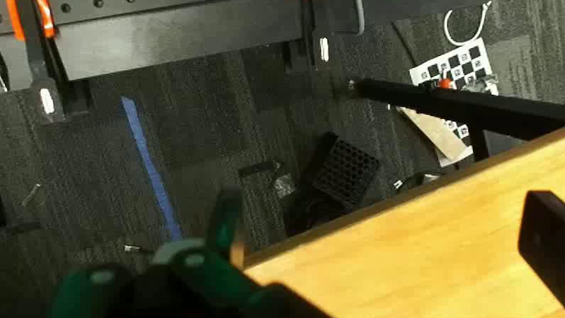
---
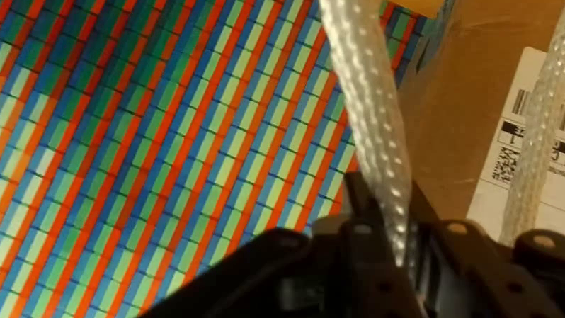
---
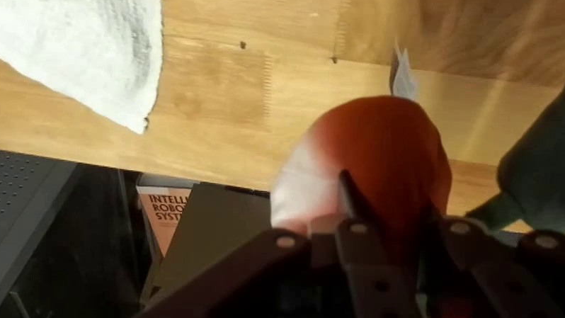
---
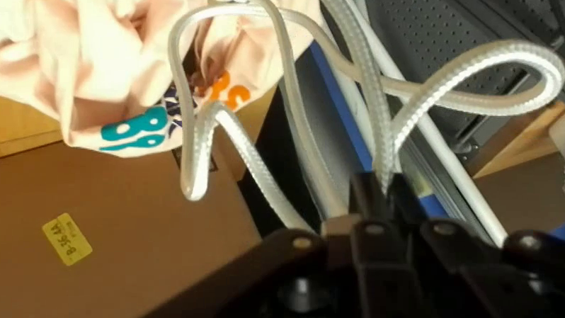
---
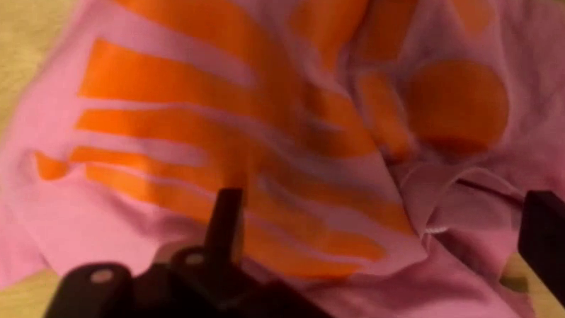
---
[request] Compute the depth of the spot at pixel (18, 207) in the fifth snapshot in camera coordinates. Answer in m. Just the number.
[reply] 0.2
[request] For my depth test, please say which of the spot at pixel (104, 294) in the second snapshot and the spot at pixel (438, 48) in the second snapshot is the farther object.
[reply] spot at pixel (104, 294) in the second snapshot
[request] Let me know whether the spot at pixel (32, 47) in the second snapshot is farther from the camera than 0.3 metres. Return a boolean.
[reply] True
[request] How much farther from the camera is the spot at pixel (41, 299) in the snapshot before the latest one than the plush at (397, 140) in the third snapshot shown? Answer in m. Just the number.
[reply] 0.3
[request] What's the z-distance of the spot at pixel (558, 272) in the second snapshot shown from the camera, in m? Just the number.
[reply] 0.1
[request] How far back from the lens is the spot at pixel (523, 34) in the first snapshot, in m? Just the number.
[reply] 1.5
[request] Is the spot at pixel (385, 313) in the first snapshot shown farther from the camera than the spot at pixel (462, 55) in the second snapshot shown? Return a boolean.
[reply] True
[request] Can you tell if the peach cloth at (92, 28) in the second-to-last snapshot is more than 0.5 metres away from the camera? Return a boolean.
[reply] False
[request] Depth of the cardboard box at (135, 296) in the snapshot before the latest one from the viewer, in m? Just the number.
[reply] 0.5
